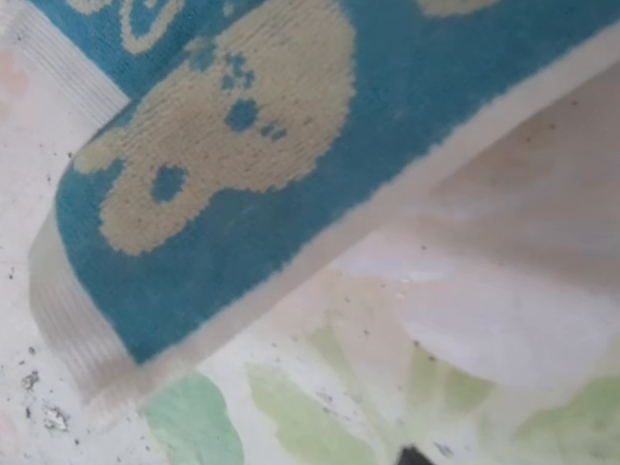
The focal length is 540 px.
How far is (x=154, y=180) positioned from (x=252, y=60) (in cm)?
3.2

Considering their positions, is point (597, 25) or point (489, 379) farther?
point (489, 379)

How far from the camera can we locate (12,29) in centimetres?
15.0

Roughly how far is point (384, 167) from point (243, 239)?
32mm

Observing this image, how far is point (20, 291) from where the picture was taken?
177 millimetres

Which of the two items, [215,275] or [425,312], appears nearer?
[215,275]

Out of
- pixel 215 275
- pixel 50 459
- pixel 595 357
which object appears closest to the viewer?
pixel 215 275

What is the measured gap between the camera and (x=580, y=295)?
0.148 meters

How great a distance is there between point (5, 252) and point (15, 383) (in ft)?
0.157

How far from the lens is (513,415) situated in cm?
15.7

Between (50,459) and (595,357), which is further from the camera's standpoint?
(50,459)

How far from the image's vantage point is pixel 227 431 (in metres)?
0.173

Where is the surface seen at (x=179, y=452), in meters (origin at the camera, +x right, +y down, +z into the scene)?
(-0.044, 0.068, 0.179)

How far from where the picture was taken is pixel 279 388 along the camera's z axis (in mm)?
167

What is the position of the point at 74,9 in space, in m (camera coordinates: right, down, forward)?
(-0.071, -0.064, 0.147)

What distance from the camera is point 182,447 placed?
0.178 m

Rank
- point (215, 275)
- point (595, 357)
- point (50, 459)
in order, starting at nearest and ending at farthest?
point (215, 275)
point (595, 357)
point (50, 459)

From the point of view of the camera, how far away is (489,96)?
11.8 centimetres

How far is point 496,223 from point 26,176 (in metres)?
0.141

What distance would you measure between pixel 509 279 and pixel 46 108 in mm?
140

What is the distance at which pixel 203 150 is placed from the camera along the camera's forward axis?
114 mm

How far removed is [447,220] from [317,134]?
4.7cm

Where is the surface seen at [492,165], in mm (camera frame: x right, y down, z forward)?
(41, -16, 144)
